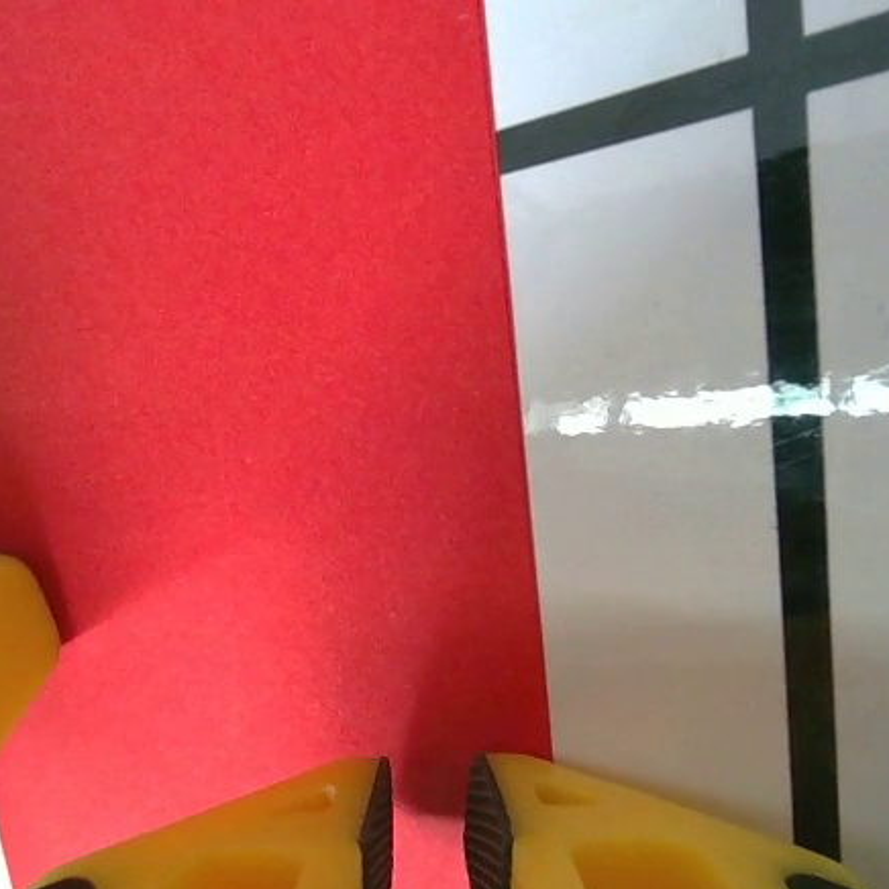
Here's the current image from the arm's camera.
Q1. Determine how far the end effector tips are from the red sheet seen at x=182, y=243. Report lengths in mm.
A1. 71 mm

